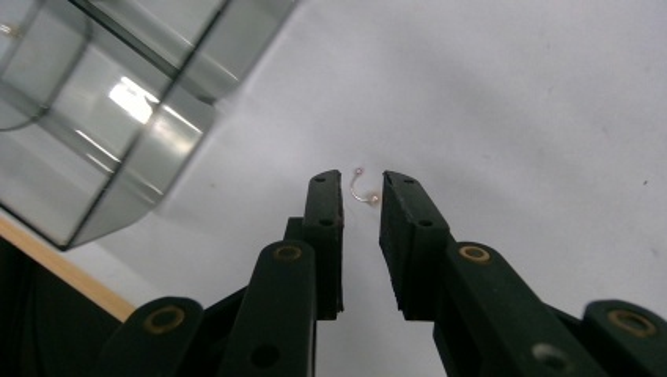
Q: What distance separates pixel column 585, row 151 from pixel column 99, row 179, in cm?
A: ~20.1 centimetres
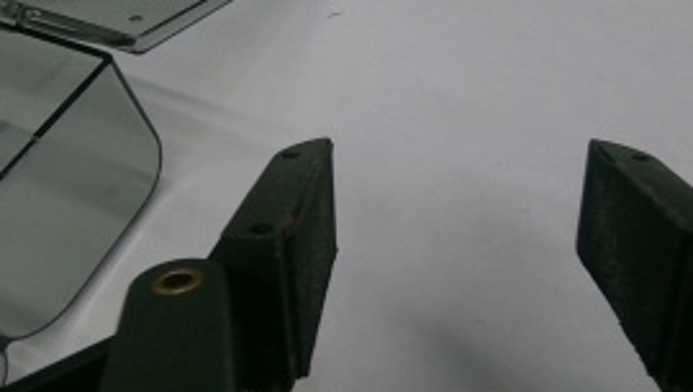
Q: What distance separates pixel column 514, row 260 from pixel column 553, row 224, in cm?
A: ~1.6 centimetres
